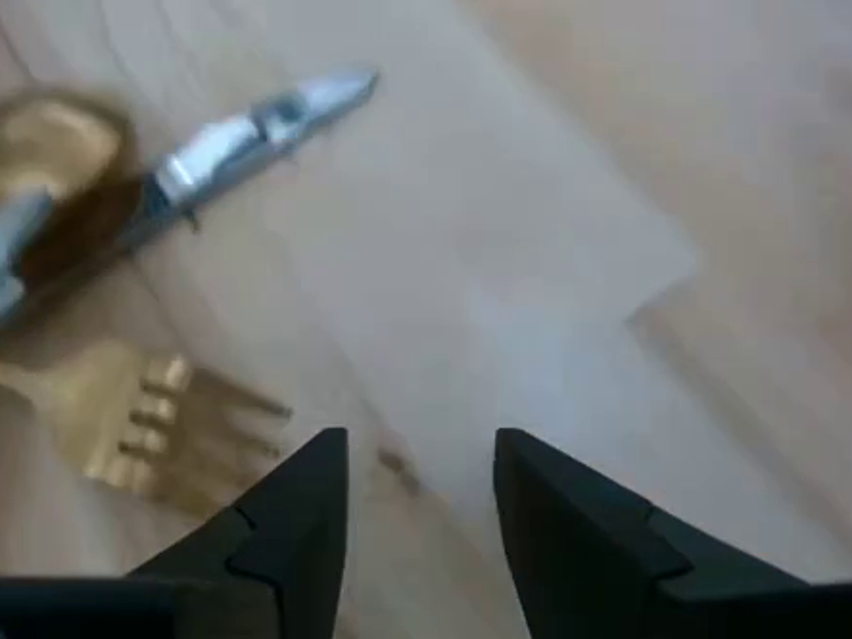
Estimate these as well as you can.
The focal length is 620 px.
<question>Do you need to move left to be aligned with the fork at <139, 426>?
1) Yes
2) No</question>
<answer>1</answer>
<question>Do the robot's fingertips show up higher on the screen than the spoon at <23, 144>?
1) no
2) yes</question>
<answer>1</answer>
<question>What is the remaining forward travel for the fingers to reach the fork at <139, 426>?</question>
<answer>1.5 centimeters</answer>
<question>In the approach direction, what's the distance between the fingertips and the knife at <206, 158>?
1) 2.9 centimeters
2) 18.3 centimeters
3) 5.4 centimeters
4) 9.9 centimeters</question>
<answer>3</answer>
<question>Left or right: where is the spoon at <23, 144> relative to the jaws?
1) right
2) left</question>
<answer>2</answer>
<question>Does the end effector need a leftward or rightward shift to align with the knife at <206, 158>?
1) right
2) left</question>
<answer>2</answer>
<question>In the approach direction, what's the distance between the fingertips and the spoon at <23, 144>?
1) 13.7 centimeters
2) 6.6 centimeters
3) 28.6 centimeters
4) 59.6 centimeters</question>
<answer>2</answer>
